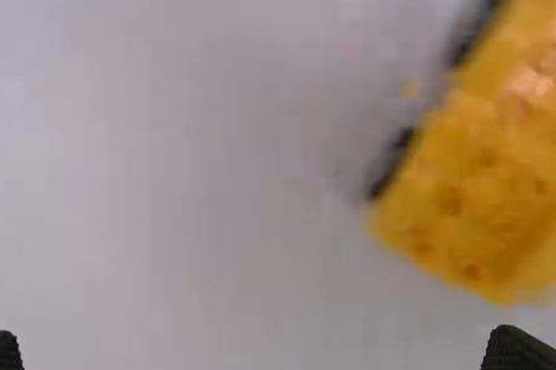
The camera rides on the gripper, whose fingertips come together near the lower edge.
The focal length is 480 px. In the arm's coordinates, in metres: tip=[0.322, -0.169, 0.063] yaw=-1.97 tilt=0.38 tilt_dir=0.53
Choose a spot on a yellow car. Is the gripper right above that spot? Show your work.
Yellow car: at (518, 140)
Where the gripper would land: (329, 219)
Gap right in the picture ≈ 0.056 m
Gap up in the picture ≈ 0.034 m
Picture right, in the arm's axes = (cos(yaw), sin(yaw)) = (cos(-1.97), sin(-1.97)) = (-0.389, -0.921)
Picture up, in the arm's axes = (-sin(yaw), cos(yaw)) = (0.921, -0.389)
Move = gap right * picture right + gap up * picture up = 0.056 * (-0.389, -0.921) + 0.034 * (0.921, -0.389) = (0.010, -0.065) m
Target = tip + move = (0.322, -0.169) + (0.010, -0.065) = (0.332, -0.234) m
Length of the move = sqrt(0.010^2 + (-0.065)^2) = 0.066 m
Lined up (within 0.02 m)? 0.066 >= 0.02, so no
